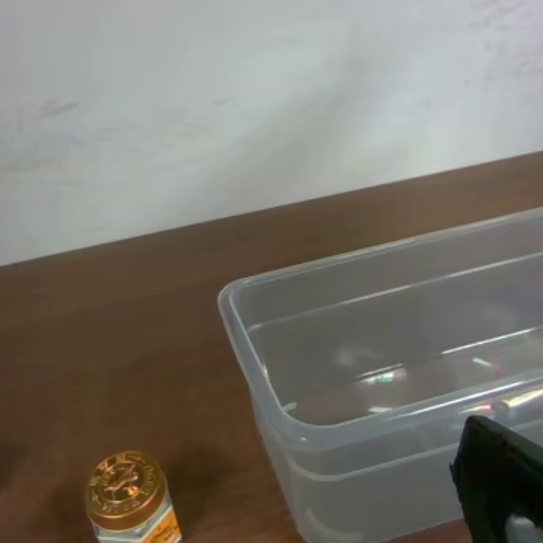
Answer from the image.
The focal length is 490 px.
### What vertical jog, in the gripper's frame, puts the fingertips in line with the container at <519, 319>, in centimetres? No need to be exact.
12cm down

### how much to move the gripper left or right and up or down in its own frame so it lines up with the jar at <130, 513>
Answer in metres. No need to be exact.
0.04m to the left / 0.13m down

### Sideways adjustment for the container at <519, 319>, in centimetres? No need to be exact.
22cm to the right

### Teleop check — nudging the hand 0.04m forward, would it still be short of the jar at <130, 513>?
yep

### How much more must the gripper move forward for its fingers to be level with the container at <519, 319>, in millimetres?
236mm

